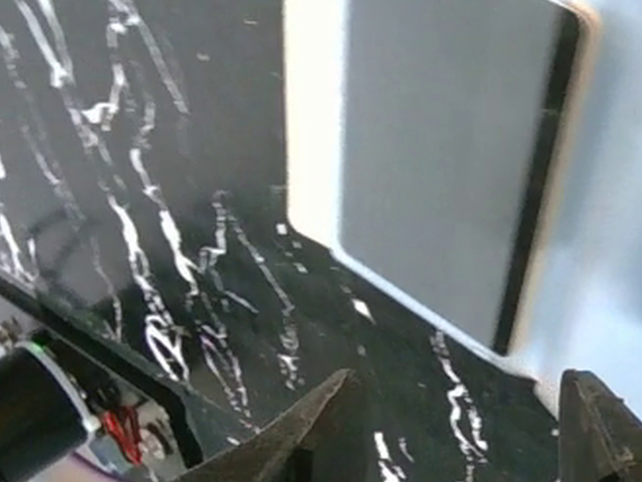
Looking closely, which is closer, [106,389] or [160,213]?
[160,213]

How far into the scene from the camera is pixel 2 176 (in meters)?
0.422

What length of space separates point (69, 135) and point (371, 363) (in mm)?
157

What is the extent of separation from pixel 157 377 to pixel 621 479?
1.154 feet

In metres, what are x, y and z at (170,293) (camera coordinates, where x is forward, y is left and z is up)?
(0.348, 0.056, -0.021)

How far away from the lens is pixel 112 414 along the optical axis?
1.519 feet

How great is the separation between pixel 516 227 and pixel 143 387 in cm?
28.9

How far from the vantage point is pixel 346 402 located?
0.418 ft

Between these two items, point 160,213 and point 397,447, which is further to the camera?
point 160,213

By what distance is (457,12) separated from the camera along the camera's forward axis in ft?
0.510

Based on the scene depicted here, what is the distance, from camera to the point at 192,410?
0.407 m

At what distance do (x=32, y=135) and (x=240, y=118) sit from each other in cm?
15.4

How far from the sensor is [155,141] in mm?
294

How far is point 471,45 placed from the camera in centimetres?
15.6

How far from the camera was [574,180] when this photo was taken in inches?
6.05

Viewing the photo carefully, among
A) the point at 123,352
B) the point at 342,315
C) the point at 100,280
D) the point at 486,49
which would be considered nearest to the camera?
the point at 486,49

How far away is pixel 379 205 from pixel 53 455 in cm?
32.2

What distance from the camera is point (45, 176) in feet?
1.259

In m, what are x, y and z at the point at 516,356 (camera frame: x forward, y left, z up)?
(0.191, -0.045, -0.027)

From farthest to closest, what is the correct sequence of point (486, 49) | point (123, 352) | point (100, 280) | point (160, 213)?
point (123, 352), point (100, 280), point (160, 213), point (486, 49)

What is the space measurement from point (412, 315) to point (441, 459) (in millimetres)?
54

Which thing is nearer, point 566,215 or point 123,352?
point 566,215

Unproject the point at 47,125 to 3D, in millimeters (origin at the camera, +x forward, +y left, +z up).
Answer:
(354, 101, 43)
